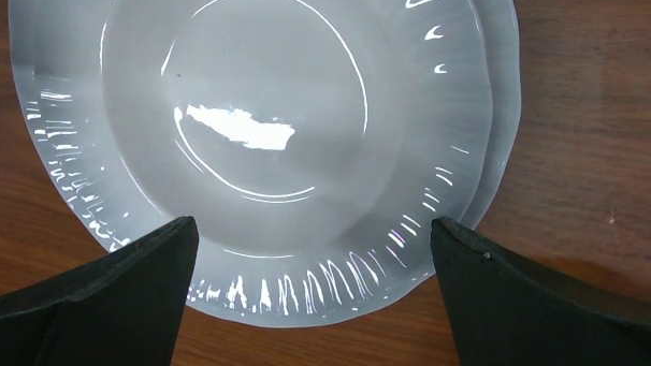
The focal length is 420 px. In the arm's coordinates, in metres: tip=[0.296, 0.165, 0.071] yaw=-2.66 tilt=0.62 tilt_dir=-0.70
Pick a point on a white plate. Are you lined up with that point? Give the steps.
White plate: at (336, 312)
Going straight down, the gripper lands at: (334, 193)
Error right in the picture ≈ 0.005 m
Error up in the picture ≈ -0.051 m
Picture right, in the arm's axes = (cos(yaw), sin(yaw)) = (cos(-2.66), sin(-2.66)) = (-0.886, -0.463)
Picture up, in the arm's axes = (-sin(yaw), cos(yaw)) = (0.463, -0.886)
Move = error right · picture right + error up · picture up = 0.005 · (-0.886, -0.463) + (-0.051) · (0.463, -0.886) = (-0.028, 0.043) m
New position = tip + move = (0.296, 0.165) + (-0.028, 0.043) = (0.268, 0.208) m
Distance to move = √((-0.028)² + 0.043²) = 0.051 m
Lined up (within 0.02 m)? 0.051 ≥ 0.02, so no
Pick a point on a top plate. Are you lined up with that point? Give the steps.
Top plate: at (330, 146)
Going straight down, the gripper lands at: (334, 193)
Error right in the picture ≈ -0.004 m
Error up in the picture ≈ 0.019 m
Picture right, in the arm's axes = (cos(yaw), sin(yaw)) = (cos(-2.66), sin(-2.66)) = (-0.886, -0.463)
Picture up, in the arm's axes = (-sin(yaw), cos(yaw)) = (0.463, -0.886)
Move = error right · picture right + error up · picture up = -0.004 · (-0.886, -0.463) + 0.019 · (0.463, -0.886) = (0.012, -0.015) m
New position = tip + move = (0.296, 0.165) + (0.012, -0.015) = (0.308, 0.150) m
Distance to move = √(0.012² + (-0.015)²) = 0.019 m
Lined up (within 0.02 m)? 0.019 < 0.02, so yes
